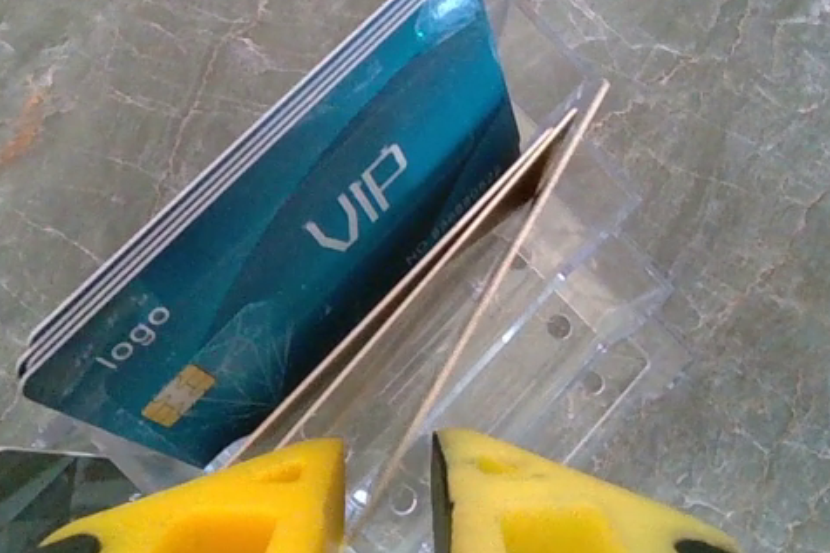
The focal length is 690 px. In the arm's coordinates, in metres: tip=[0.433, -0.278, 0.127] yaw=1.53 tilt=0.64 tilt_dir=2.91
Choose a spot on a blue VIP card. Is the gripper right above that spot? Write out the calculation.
Blue VIP card: pixel (182, 342)
Spot straight below the gripper: (341, 396)
Offset right in the image ≈ -0.030 m
Offset up in the image ≈ 0.017 m
Image right, in the arm's axes = (cos(yaw), sin(yaw)) = (cos(1.53), sin(1.53)) = (0.041, 0.999)
Image up, in the arm's axes = (-sin(yaw), cos(yaw)) = (-0.999, 0.041)
Move = offset right · image right + offset up · image up = -0.030 · (0.041, 0.999) + 0.017 · (-0.999, 0.041) = (-0.018, -0.029) m
Goal = tip + move = (0.433, -0.278) + (-0.018, -0.029) = (0.415, -0.307) m
Length of the move = √((-0.018)² + (-0.029)²) = 0.034 m
Lined up (within 0.02 m)? 0.034 ≥ 0.02, so no
